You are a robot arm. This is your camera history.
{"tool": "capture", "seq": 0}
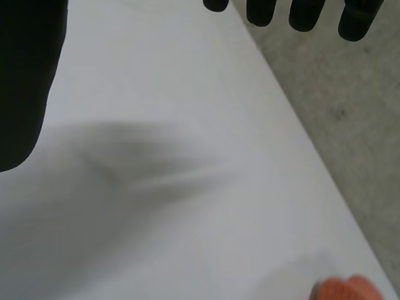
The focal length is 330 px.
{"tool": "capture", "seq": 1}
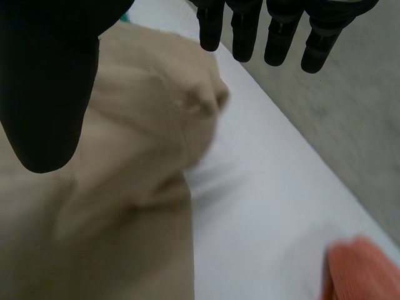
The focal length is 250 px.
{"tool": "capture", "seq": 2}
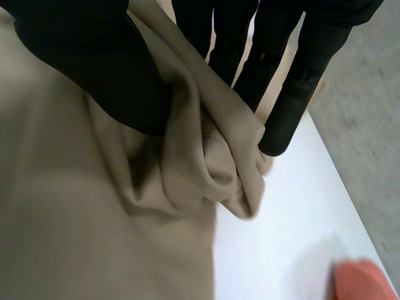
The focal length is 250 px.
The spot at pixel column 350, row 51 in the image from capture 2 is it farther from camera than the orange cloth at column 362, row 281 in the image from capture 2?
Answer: Yes
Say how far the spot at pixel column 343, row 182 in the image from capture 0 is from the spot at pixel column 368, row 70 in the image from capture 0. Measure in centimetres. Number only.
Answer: 20.9
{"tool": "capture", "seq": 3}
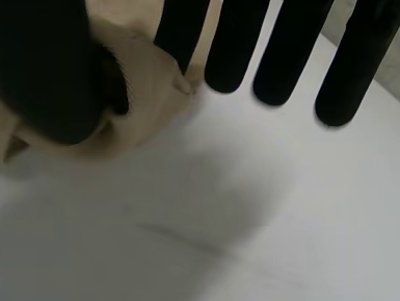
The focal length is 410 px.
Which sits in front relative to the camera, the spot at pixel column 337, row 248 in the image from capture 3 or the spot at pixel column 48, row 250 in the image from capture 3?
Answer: spot at pixel column 48, row 250 in the image from capture 3
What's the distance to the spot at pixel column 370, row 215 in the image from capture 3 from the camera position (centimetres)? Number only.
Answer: 26.0
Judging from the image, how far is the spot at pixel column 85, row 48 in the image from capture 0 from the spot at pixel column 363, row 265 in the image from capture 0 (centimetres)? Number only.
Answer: 51.3
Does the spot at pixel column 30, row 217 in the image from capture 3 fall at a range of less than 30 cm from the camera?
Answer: Yes
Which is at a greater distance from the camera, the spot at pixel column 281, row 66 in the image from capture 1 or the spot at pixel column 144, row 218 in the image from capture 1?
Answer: spot at pixel column 281, row 66 in the image from capture 1
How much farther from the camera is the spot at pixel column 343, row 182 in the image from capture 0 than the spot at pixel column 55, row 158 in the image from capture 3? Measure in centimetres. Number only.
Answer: 47.0
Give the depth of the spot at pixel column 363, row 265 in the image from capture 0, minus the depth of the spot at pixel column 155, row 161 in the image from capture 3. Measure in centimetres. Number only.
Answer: 34.2
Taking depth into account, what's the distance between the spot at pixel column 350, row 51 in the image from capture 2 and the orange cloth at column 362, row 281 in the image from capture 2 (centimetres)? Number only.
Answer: 49.2
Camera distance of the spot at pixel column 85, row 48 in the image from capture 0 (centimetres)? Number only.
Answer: 28.0
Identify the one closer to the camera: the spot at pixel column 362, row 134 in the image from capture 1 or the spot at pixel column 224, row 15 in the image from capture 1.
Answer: spot at pixel column 362, row 134 in the image from capture 1
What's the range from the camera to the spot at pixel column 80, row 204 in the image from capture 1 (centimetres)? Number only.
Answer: 19.5
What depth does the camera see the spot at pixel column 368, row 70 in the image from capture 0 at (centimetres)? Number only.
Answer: 58.6
